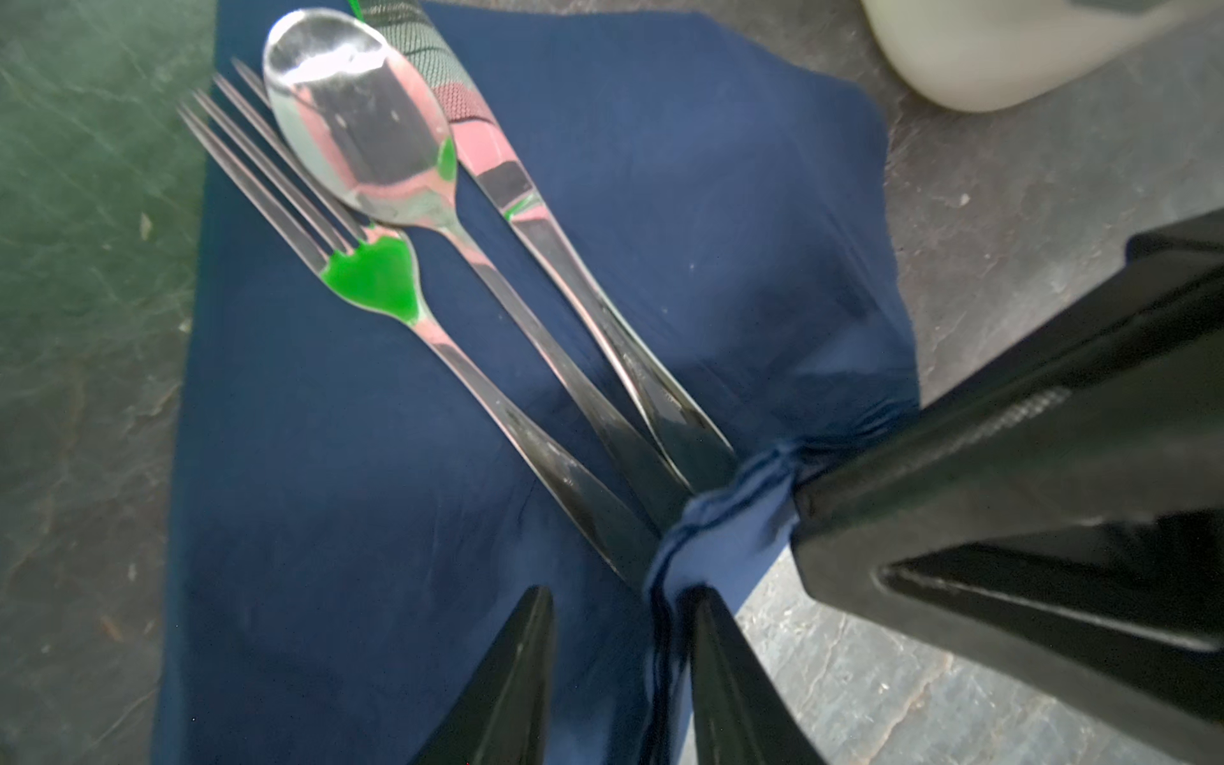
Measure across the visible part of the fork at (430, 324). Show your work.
True size ~ 16.1 cm
Endpoints: (194, 91), (656, 548)
Apparent size = sqrt((656 - 194)**2 + (548 - 91)**2) = 650 px
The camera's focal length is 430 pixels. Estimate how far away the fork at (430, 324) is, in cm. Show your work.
Depth = focal length * true size / apparent size = 430 * 16.1 / 650 = 10.7 cm
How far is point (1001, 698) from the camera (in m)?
0.14
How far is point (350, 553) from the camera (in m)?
0.10
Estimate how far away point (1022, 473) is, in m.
0.06
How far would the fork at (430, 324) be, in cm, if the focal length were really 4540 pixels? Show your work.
Depth = focal length * true size / apparent size = 4540 * 16.1 / 650 = 112.5 cm
